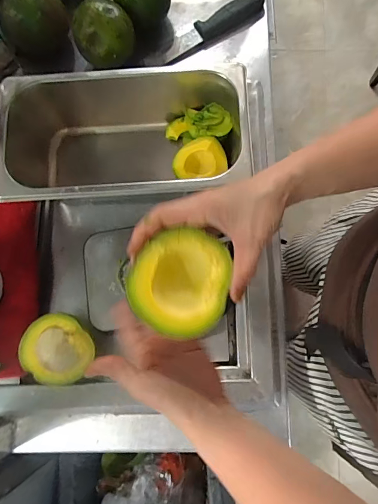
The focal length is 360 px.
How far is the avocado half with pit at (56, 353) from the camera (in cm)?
44.6
